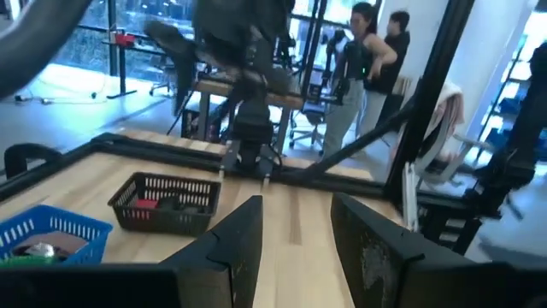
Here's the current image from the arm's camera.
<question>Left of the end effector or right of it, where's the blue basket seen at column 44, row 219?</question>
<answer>Left.</answer>
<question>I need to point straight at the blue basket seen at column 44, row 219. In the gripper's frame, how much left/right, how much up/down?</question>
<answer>12.3 inches left, 5.6 inches down.</answer>
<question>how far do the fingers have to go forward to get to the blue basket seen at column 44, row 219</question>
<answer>~8.3 inches.</answer>
